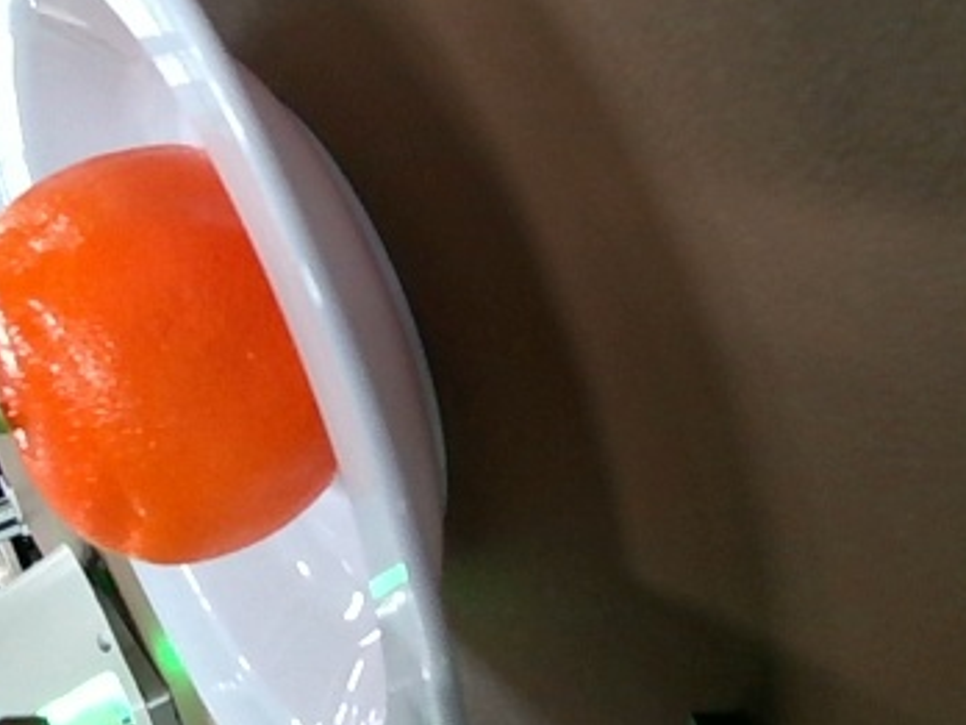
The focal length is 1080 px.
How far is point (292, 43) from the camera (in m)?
0.182
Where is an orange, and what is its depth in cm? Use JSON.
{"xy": [129, 329], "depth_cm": 16.5}
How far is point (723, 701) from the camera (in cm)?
14.1
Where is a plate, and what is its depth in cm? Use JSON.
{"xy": [309, 634], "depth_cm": 23.3}
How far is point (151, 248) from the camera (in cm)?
16.6
